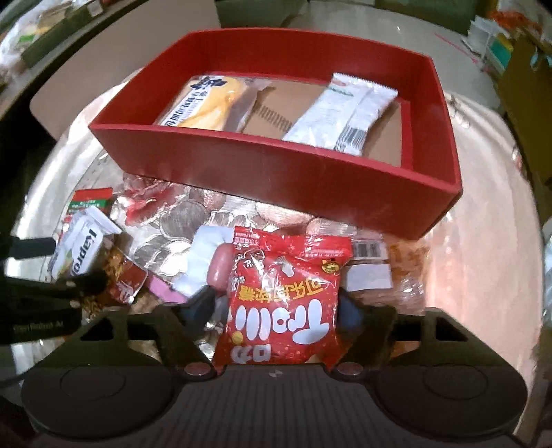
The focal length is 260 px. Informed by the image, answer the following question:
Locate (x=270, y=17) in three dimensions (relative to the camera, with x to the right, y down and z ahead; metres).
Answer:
(-0.017, -0.694, 0.612)

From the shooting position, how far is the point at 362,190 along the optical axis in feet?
0.469

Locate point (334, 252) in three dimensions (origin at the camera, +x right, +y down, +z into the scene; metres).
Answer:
(0.031, 0.010, 0.134)

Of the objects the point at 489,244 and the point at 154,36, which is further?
the point at 154,36

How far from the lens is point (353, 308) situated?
0.331 ft

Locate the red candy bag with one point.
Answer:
[286,299]

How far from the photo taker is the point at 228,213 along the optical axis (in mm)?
196

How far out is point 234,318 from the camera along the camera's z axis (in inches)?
4.89

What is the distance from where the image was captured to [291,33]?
0.212 meters

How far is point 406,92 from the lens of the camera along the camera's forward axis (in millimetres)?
229

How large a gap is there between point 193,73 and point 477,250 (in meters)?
0.358

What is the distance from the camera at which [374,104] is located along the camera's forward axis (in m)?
0.204

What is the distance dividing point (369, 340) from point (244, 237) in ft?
0.323

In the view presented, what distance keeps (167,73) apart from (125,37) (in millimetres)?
241

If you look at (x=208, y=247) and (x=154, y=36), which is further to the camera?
(x=154, y=36)

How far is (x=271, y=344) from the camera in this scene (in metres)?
0.117

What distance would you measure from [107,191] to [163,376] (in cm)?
21.8

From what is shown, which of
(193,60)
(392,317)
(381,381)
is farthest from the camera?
(193,60)
